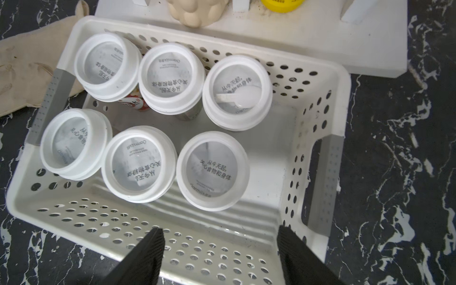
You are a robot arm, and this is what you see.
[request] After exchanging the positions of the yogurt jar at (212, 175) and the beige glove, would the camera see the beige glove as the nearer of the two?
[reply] Yes
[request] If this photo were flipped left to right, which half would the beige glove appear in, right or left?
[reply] Right
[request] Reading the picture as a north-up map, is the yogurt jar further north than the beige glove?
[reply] No
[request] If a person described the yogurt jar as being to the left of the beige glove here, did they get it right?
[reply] No
